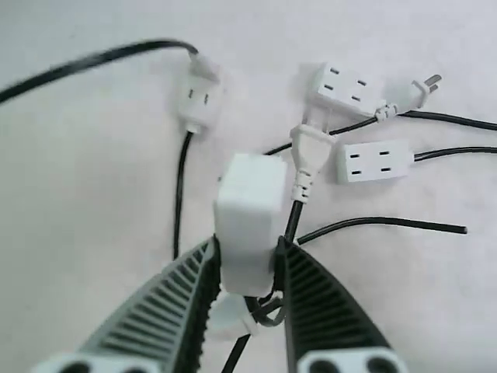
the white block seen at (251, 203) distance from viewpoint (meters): 0.107
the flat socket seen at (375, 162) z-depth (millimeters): 262
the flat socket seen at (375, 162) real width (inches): 1.1
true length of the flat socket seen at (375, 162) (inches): 2.4
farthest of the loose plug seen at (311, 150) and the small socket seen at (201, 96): small socket
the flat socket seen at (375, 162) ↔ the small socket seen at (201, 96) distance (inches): 5.5
